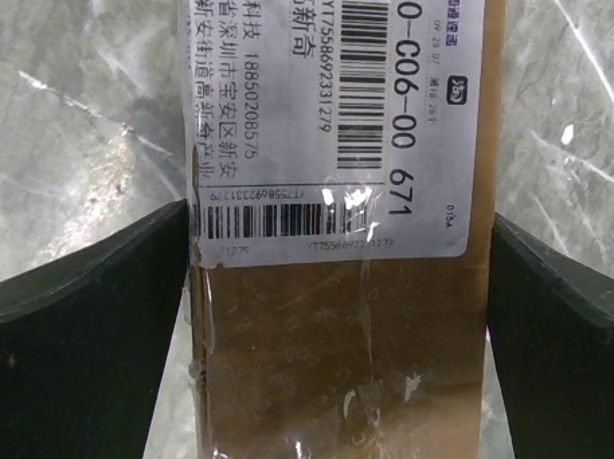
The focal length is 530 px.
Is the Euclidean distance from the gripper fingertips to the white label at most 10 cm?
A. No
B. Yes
B

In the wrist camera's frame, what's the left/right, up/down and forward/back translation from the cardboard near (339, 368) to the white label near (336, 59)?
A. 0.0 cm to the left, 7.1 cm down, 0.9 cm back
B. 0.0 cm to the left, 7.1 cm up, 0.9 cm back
B

